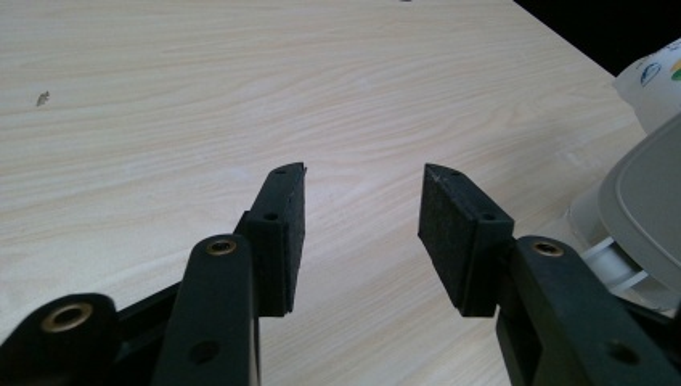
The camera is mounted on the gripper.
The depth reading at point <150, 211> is 218 mm.
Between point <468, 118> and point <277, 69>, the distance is 200 mm.
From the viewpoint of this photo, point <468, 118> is 362 mm away.
